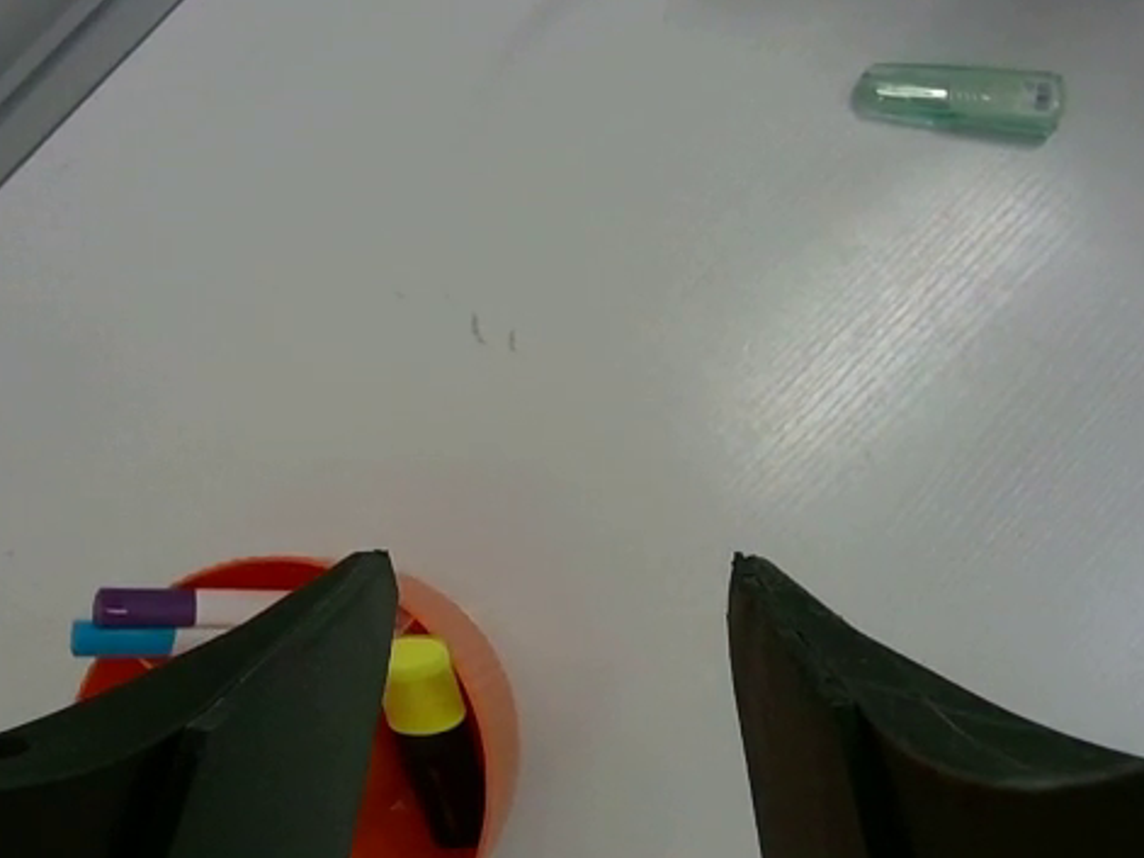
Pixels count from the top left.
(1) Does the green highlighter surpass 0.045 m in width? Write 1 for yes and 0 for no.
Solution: 0
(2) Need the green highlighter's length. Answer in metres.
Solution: 0.09 m
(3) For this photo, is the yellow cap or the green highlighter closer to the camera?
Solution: the yellow cap
